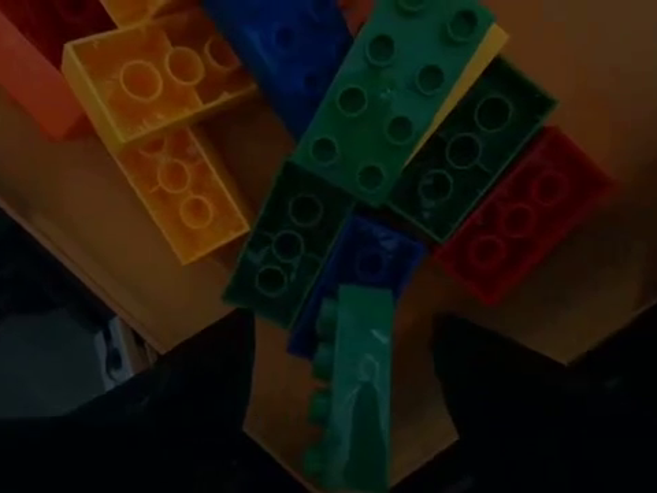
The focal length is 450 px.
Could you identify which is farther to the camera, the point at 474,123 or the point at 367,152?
the point at 474,123

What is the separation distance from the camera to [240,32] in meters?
0.133

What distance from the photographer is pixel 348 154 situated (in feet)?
0.445

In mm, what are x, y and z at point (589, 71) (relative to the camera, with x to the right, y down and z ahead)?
(100, -67, 175)

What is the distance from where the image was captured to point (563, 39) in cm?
17.2

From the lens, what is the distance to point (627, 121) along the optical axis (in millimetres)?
180

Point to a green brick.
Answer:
[352, 390]

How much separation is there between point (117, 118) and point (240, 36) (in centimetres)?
4.6

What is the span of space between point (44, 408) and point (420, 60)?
236mm

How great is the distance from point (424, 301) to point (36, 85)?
174 mm

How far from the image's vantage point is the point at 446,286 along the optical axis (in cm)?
20.0

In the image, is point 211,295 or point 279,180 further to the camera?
point 211,295

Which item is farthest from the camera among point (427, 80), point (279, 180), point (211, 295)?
point (211, 295)

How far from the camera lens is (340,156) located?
0.445 ft

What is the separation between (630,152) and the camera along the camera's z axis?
182mm

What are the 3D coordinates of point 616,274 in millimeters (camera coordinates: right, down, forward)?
(98, 10, 155)

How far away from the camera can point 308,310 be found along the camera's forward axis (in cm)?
17.8

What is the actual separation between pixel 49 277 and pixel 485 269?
0.192 metres
